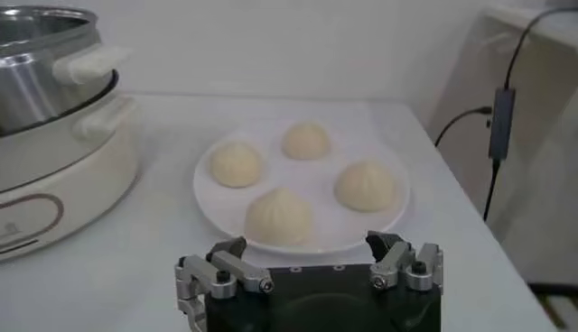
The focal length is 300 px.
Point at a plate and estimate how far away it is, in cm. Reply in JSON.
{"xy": [308, 177], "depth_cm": 49.0}
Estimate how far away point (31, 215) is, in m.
0.324
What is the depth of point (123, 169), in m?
0.425
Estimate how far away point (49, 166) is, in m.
0.322
